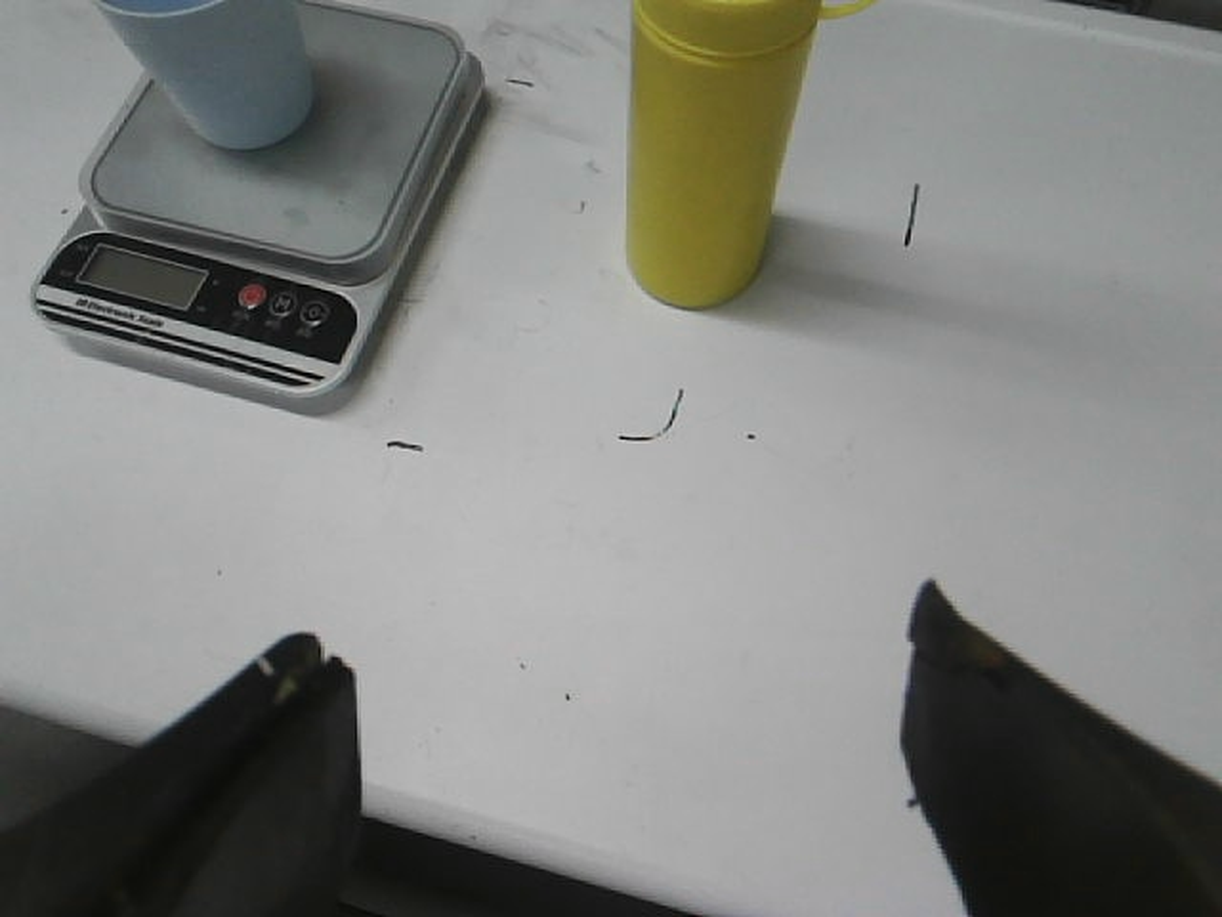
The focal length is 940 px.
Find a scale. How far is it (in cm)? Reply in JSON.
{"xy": [222, 268], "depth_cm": 41.3}
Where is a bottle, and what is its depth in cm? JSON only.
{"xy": [718, 65], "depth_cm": 30.4}
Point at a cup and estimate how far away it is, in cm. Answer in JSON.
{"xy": [226, 58], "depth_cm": 36.6}
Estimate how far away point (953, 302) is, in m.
0.434
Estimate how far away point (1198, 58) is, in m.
0.502
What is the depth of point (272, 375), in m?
0.394
